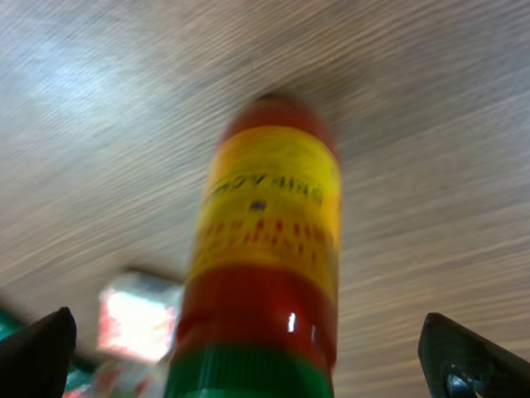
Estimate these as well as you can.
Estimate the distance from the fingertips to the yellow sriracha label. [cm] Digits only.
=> 4.1
